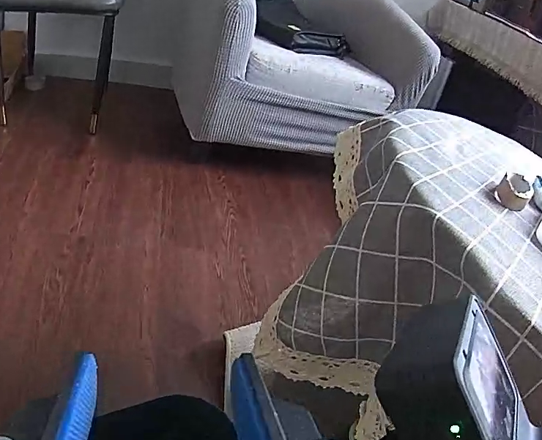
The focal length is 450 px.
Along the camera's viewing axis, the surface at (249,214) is 117.0 cm out.
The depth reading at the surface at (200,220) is 109.1 cm.
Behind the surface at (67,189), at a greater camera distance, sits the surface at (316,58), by 20.6 cm.
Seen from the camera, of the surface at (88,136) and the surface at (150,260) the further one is the surface at (88,136).
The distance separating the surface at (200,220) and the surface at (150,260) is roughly 20.2 cm.
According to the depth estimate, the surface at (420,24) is 176.0 cm from the camera.
